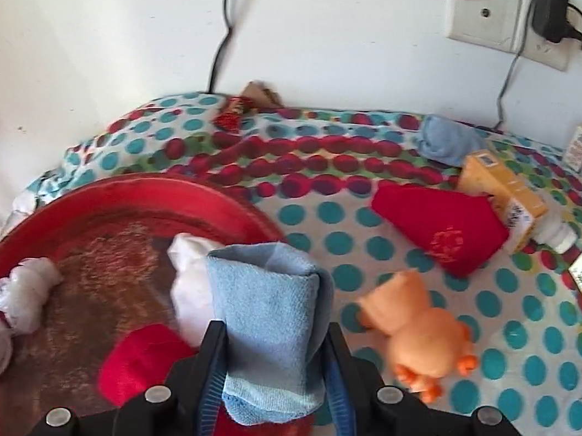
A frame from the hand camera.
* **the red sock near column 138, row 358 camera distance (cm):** 17.4
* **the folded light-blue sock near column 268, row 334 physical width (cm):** 3.2
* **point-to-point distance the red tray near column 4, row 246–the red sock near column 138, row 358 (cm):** 21.4
